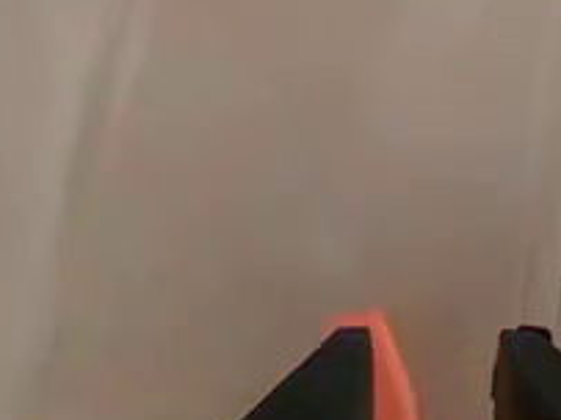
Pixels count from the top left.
Q: Tell me the distance from the viewpoint to point (100, 261).
A: approx. 0.131 meters
Q: Tell me the distance from the viewpoint to point (446, 89).
A: approx. 0.126 meters
Q: Tell me the distance from the viewpoint to point (446, 247).
A: approx. 0.125 meters
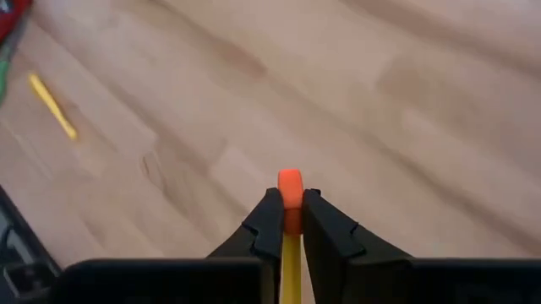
Q: Tell me the distance from the viewpoint to point (369, 77).
A: approx. 0.282 meters
Q: Tell me the distance from the viewpoint to point (43, 191).
A: approx. 0.353 meters
Q: Tell me the distance from the viewpoint to point (154, 171).
A: approx. 0.319 meters
